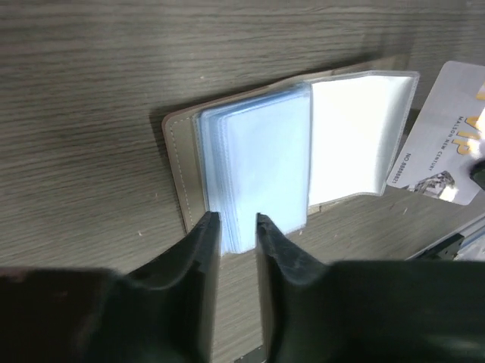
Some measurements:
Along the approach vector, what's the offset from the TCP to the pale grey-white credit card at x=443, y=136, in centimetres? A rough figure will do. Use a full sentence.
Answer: In the pointing direction, the distance still to close between the jaws and the pale grey-white credit card at x=443, y=136 is 5cm.
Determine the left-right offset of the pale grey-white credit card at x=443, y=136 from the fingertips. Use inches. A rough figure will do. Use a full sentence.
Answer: The off-center distance of the pale grey-white credit card at x=443, y=136 from the gripper centerline is 5in to the right.
